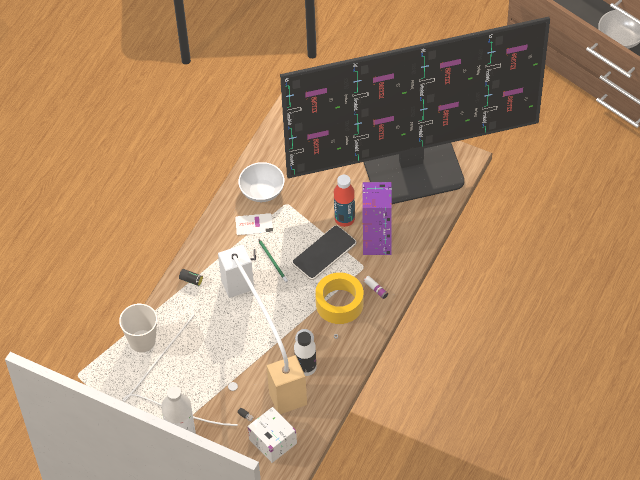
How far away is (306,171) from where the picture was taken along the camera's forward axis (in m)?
4.595

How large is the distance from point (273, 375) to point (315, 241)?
457mm

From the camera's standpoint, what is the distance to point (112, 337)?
535.1 centimetres

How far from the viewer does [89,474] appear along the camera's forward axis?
4205mm

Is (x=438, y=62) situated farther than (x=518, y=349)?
No

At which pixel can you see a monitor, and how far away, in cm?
(414,106), 449.5 cm

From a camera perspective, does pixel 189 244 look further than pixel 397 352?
No

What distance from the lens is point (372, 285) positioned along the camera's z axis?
450.8 cm

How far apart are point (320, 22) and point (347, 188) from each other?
1547 mm

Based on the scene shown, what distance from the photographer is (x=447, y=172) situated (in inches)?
184.66

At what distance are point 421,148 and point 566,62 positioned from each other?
124.4cm

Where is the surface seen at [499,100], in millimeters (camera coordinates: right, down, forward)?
(419, -326, 4559)

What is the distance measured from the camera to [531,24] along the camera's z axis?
4357 mm

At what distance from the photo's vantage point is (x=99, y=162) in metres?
5.685

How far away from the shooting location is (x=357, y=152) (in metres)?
4.585

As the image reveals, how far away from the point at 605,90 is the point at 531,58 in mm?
1283

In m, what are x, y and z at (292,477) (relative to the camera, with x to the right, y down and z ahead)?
(-0.060, 0.517, 4.255)

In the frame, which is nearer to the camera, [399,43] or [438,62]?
[438,62]
